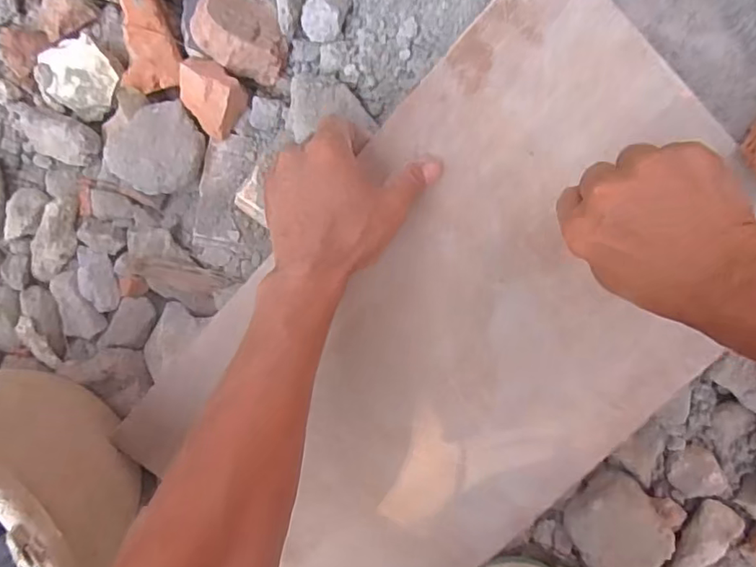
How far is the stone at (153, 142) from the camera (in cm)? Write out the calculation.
Opposite edges: (103, 147), (205, 147)
Real size ≈ 8.3 cm
Apparent size = 205 − 103 = 102 px
Focal length ≈ 560 px
Depth = focal length × real size / apparent size = 560 × 8.3 / 102 = 45.6 cm
